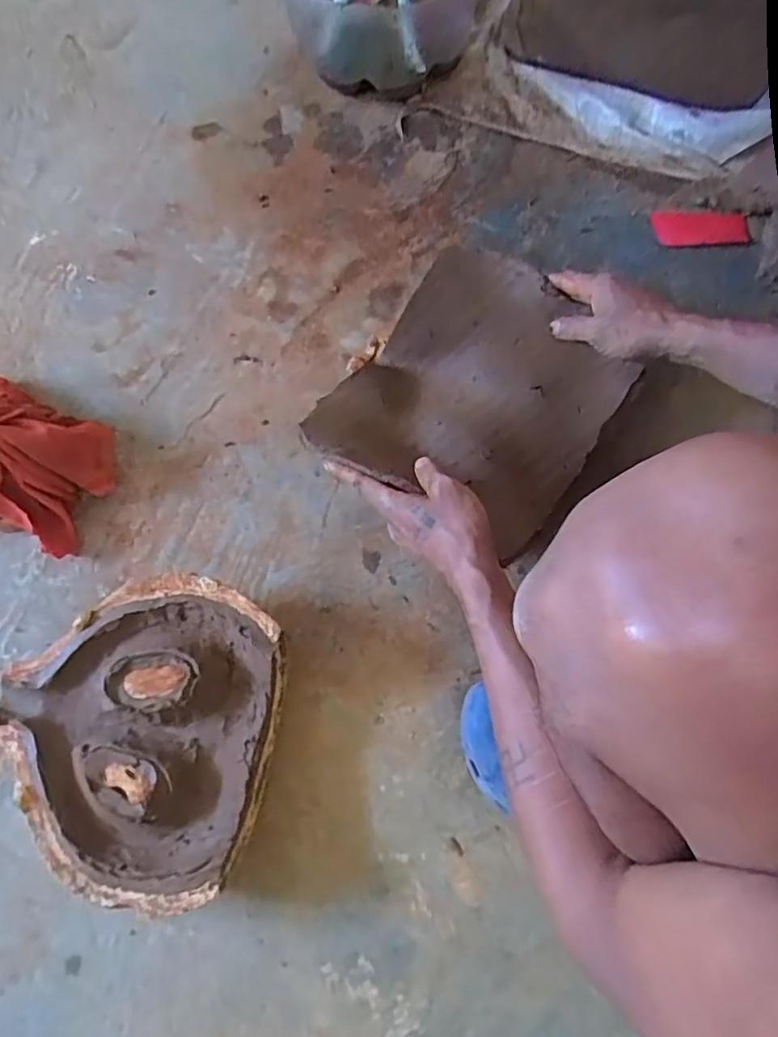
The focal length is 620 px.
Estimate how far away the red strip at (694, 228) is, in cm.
75.2
